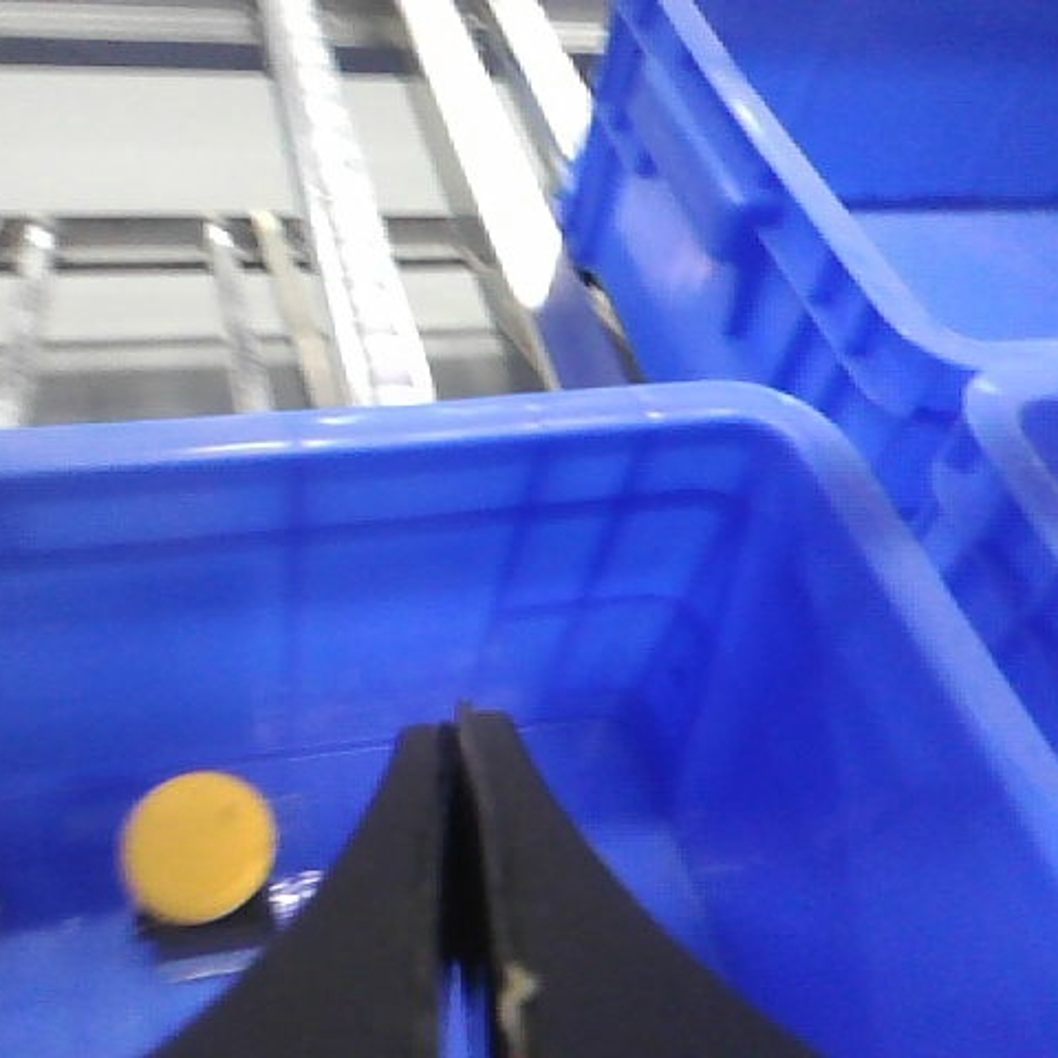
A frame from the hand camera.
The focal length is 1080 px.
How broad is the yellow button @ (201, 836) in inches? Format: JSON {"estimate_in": 1.5}
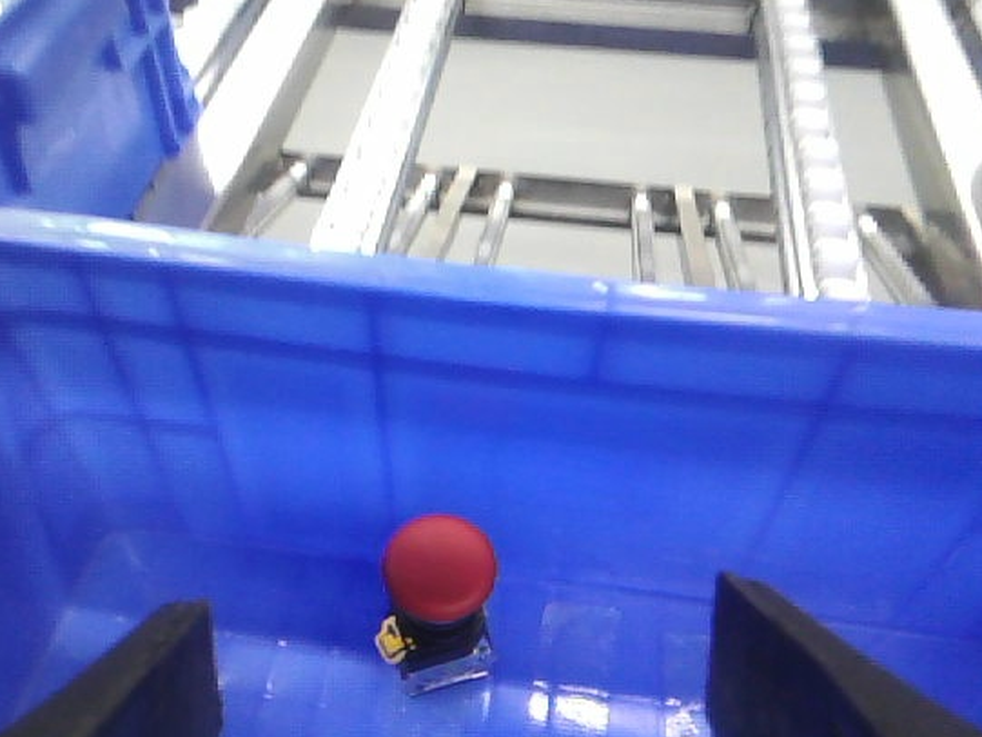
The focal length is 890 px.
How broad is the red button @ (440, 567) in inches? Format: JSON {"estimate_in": 1.5}
